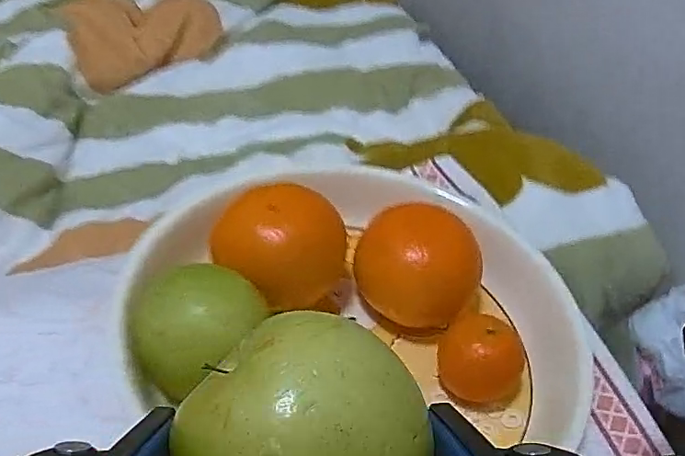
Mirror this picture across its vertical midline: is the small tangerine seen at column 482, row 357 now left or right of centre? left
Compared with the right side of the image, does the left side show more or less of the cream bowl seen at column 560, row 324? less
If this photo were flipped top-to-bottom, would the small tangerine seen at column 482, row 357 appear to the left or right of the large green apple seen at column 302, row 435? right
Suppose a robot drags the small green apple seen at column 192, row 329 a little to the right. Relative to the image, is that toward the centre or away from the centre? toward the centre
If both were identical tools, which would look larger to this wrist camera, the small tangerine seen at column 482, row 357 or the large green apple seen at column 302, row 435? the large green apple
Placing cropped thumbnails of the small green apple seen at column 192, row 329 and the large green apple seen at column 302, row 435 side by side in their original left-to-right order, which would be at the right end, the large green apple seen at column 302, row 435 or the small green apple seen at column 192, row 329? the large green apple
